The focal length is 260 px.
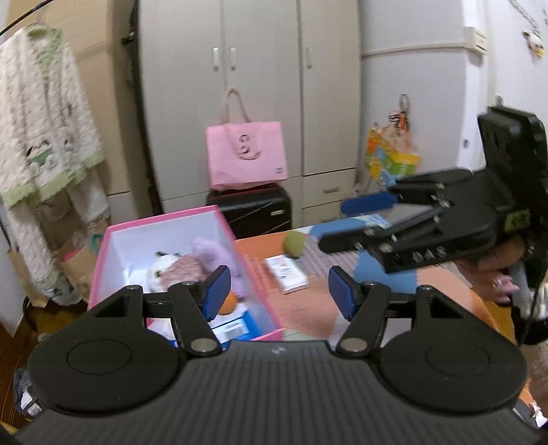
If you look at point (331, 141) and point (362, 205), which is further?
point (331, 141)

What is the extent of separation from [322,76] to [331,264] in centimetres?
98.1

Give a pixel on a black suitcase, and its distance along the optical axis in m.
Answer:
(250,212), 1.014 m

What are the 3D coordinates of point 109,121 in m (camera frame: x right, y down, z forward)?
(-0.766, -0.414, 0.938)

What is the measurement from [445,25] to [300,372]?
106.8 centimetres

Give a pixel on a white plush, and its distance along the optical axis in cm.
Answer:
(158, 270), 34.6 cm

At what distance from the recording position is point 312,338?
32.3 cm

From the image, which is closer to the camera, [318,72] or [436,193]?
[436,193]

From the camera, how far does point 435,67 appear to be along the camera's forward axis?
712 mm

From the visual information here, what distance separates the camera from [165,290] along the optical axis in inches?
12.13

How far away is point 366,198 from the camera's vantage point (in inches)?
9.43

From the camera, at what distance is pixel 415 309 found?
3.07 inches

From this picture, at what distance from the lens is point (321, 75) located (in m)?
1.088

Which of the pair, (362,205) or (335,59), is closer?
(362,205)

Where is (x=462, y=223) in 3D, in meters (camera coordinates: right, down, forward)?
(0.117, 0.008, 0.130)

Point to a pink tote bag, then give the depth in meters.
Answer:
(245, 154), 1.018 meters

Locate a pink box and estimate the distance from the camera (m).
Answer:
(161, 219), 0.412 m

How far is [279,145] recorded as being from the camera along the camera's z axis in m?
1.050

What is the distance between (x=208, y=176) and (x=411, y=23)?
1138 millimetres

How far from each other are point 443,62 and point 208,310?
40.65 inches

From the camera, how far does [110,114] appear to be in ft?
3.034

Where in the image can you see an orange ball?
[228,305]

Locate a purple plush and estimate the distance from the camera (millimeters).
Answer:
(209, 253), 331 millimeters
